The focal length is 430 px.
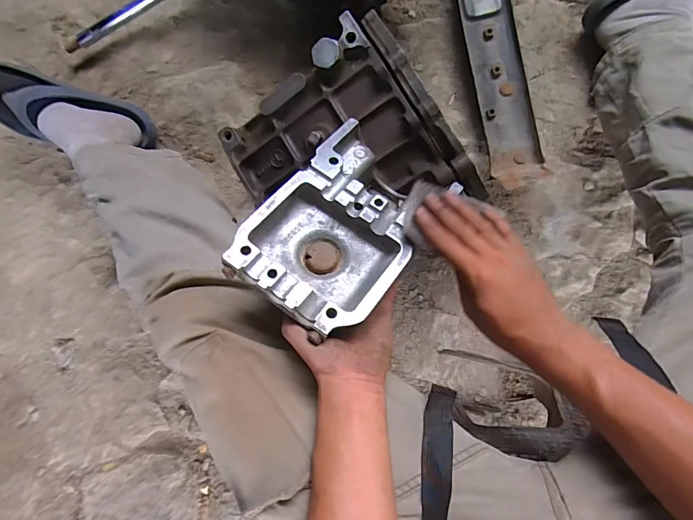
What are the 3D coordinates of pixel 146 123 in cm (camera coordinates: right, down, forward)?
(-31.5, -21.5, 68.3)

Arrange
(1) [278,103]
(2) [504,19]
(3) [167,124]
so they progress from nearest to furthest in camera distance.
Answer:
(1) [278,103]
(2) [504,19]
(3) [167,124]

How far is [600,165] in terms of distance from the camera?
2.207ft

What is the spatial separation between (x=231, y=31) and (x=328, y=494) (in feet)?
2.260

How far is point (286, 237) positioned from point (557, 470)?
0.298 m

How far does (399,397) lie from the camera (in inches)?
15.41

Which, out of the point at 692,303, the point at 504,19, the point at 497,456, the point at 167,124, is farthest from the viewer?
the point at 167,124

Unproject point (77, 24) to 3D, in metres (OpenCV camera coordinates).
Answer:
(-0.457, -0.400, 0.737)

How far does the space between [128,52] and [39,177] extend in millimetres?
255

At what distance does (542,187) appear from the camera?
682 millimetres

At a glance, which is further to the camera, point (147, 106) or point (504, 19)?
point (147, 106)

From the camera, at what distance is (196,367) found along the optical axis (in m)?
0.389

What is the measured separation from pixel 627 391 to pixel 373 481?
0.626 feet

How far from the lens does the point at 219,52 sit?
2.299 feet

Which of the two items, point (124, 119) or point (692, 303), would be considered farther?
point (124, 119)

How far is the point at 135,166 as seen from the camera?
1.886 feet

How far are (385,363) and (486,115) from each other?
454 millimetres

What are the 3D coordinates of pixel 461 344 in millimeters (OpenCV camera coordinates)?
(179, 132, 676)

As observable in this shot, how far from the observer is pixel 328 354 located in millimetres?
352

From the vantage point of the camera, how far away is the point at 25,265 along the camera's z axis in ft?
2.383

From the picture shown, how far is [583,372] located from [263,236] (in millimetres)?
284

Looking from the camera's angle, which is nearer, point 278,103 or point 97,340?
point 278,103

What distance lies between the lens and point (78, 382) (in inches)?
28.20
